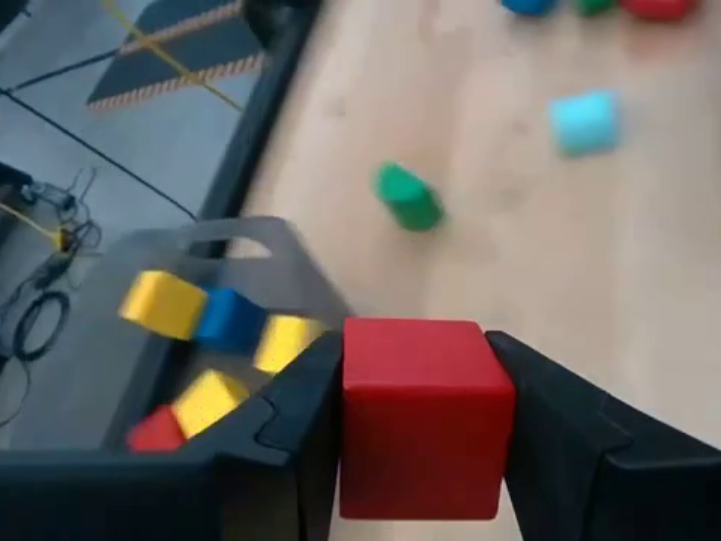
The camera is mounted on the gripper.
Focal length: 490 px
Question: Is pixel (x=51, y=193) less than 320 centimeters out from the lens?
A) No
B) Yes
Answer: B

